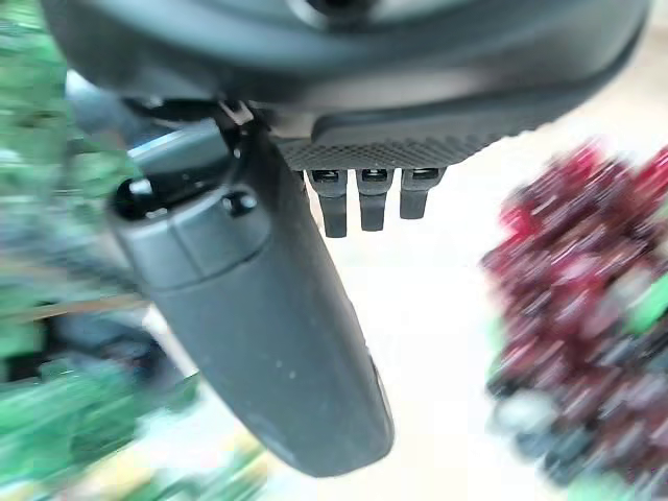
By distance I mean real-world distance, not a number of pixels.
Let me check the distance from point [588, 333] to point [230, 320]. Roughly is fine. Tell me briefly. That's roughly 22 centimeters.
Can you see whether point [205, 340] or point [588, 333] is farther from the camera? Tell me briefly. Point [588, 333] is the more distant one.
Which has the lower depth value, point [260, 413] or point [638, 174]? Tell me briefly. Point [260, 413] is nearer.
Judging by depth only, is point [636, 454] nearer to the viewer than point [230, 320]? No.
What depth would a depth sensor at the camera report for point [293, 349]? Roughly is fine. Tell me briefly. 7 centimeters from the camera.
